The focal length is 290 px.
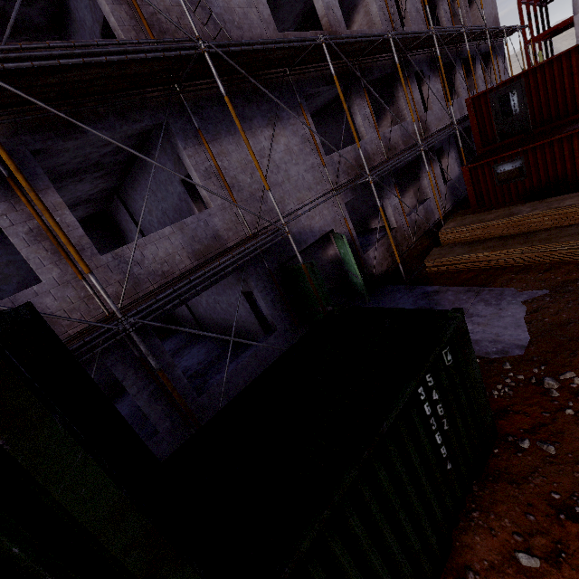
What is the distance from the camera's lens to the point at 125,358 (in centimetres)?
629

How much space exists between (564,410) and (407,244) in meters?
10.0

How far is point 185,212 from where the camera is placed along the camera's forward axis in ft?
32.2

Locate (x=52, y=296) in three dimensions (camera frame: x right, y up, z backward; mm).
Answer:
(-4560, -130, -5559)

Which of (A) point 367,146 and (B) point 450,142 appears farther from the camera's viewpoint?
(B) point 450,142

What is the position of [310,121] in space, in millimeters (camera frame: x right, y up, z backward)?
(738, 5829, -10055)

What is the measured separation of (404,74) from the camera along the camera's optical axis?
14.2 meters

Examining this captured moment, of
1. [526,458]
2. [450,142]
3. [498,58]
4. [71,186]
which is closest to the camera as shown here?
[526,458]

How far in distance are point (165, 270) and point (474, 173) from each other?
13.7 metres

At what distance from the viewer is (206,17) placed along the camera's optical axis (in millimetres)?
7758

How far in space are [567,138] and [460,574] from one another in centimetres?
1397

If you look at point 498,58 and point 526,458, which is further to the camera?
point 498,58

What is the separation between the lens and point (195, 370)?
448 inches

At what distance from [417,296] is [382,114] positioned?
11127 millimetres

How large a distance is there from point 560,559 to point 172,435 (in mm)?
6894

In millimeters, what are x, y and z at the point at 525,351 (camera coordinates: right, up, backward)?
(5015, -1319, -6160)

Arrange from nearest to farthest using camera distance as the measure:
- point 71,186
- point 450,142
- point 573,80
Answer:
point 71,186, point 573,80, point 450,142

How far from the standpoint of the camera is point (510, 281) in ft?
27.4

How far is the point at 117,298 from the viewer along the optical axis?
6.23 meters

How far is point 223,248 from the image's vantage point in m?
7.84

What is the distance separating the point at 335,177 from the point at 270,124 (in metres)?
3.07

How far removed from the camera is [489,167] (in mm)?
12570
